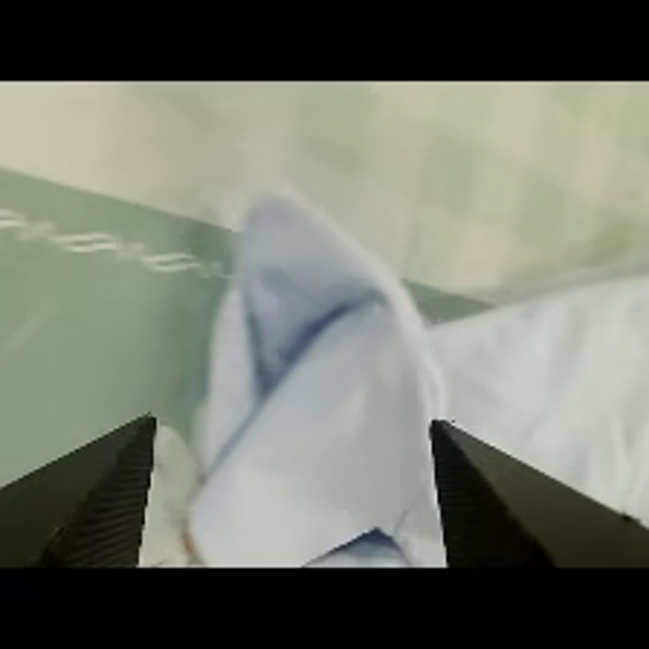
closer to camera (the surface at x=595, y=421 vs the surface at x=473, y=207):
The surface at x=473, y=207.
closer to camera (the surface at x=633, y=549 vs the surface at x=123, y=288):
The surface at x=633, y=549.
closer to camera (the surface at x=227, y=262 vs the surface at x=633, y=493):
The surface at x=227, y=262.
